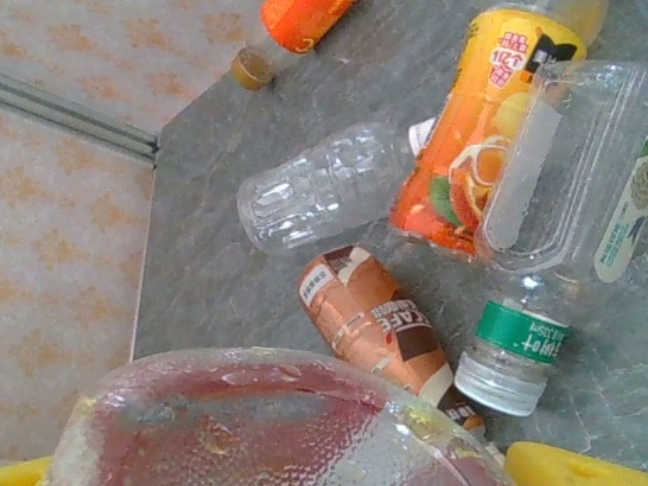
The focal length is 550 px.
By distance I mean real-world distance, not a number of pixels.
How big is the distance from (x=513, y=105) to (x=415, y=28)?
0.176m

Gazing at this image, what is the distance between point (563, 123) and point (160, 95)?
59.9 cm

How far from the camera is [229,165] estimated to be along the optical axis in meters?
0.596

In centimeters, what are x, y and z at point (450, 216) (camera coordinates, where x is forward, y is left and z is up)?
(28.3, -6.4, 1.3)

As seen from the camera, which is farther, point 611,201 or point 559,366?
point 559,366

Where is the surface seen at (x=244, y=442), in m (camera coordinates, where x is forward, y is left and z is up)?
(0.076, 0.011, -0.028)

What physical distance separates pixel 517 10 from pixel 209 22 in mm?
414

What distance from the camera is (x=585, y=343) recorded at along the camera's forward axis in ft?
0.895

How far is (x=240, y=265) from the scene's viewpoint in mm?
527

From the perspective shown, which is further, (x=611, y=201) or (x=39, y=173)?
(x=39, y=173)

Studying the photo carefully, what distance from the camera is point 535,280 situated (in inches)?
9.86

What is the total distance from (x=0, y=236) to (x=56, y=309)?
0.118m

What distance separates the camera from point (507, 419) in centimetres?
29.0

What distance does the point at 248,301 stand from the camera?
501mm

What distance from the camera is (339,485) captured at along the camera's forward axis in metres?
0.074

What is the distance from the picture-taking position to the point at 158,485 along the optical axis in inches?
2.65

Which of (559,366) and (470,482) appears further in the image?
(559,366)

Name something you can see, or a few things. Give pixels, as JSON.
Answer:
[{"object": "clear bottle", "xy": [291, 453]}]
